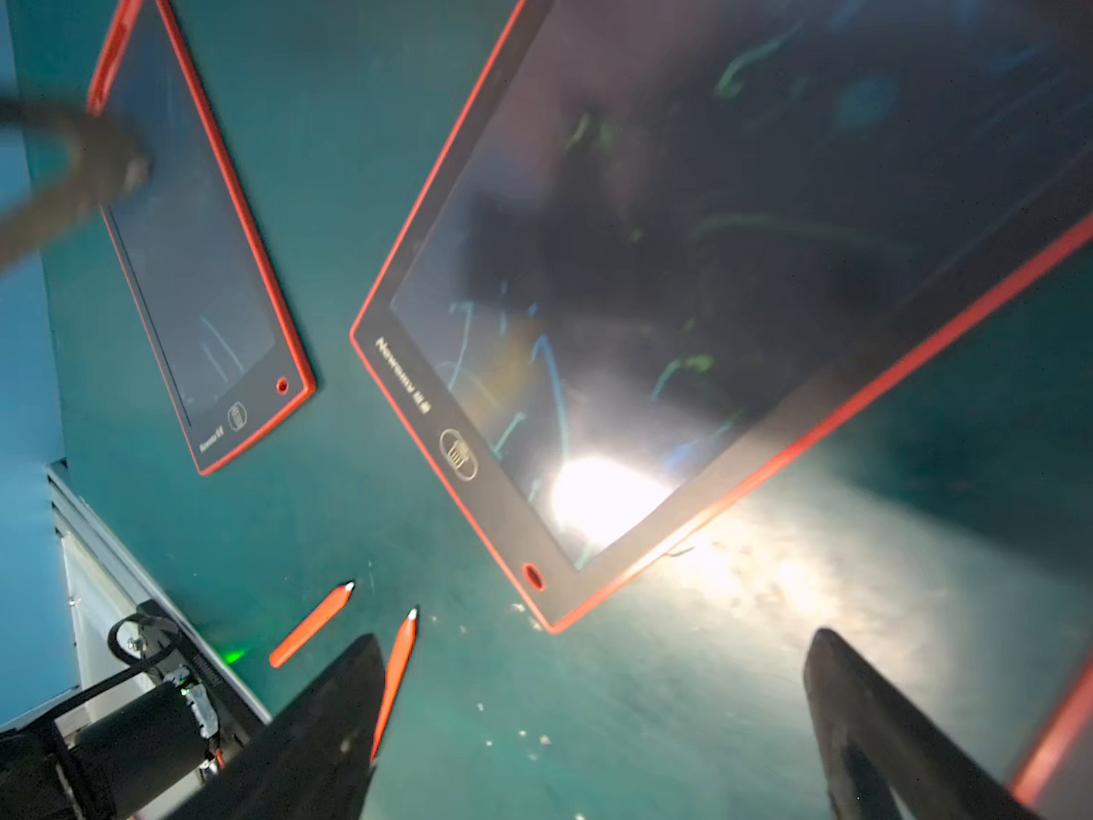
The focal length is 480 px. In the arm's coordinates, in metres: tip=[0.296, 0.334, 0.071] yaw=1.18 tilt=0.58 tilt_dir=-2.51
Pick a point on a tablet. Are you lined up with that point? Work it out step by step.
Tablet: pixel (181, 227)
Going straight down, the gripper lands at: (696, 547)
Offset right in the picture ≈ -0.291 m
Offset up in the picture ≈ 0.105 m
Picture right, in the arm's axes = (cos(yaw), sin(yaw)) = (cos(1.18), sin(1.18)) = (0.381, 0.925)
Picture up, in the arm's axes = (-sin(yaw), cos(yaw)) = (-0.925, 0.381)
Move = offset right × picture right + offset up × picture up = -0.291 × (0.381, 0.925) + 0.105 × (-0.925, 0.381) = (-0.208, -0.229) m
Target = tip + move = (0.296, 0.334) + (-0.208, -0.229) = (0.088, 0.105) m
Length of the move = √((-0.208)² + (-0.229)²) = 0.309 m
Lined up (within 0.02 m)? 0.309 ≥ 0.02, so no
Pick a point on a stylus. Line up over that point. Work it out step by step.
Stylus: pixel (336, 601)
Going straight down, the gripper lands at: (696, 547)
Offset right in the picture ≈ -0.188 m
Offset up in the picture ≈ -0.076 m
Picture right, in the arm's axes = (cos(yaw), sin(yaw)) = (cos(1.18), sin(1.18)) = (0.381, 0.925)
Picture up, in the arm's axes = (-sin(yaw), cos(yaw)) = (-0.925, 0.381)
Move = offset right × picture right + offset up × picture up = -0.188 × (0.381, 0.925) + (-0.076) × (-0.925, 0.381) = (-0.001, -0.203) m
Target = tip + move = (0.296, 0.334) + (-0.001, -0.203) = (0.295, 0.131) m
Length of the move = √((-0.001)² + (-0.203)²) = 0.203 m
Lined up before the move (within 0.02 m)? 0.203 ≥ 0.02, so no
